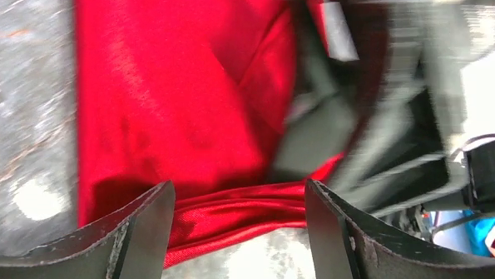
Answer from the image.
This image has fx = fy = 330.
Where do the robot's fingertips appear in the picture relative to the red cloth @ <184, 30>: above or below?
below
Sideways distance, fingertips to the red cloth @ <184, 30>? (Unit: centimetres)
3.0 cm to the left
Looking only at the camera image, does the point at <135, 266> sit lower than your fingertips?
yes
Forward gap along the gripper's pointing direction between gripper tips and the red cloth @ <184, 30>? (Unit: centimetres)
8.7 cm
